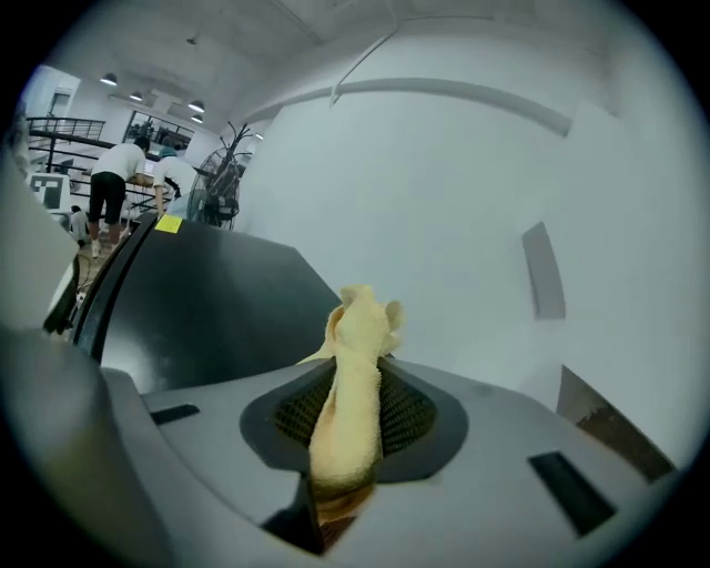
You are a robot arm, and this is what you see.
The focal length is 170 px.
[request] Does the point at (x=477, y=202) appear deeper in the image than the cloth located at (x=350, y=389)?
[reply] Yes
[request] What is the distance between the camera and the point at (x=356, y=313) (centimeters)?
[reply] That's 10.8 centimeters.
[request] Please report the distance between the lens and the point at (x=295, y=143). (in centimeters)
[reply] Roughly 95.2 centimeters.
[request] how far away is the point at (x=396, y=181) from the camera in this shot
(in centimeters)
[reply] Depth: 56.8 centimeters.
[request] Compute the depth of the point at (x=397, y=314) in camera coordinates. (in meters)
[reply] That's 0.115 meters.
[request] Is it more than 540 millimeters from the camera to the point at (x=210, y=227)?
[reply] No
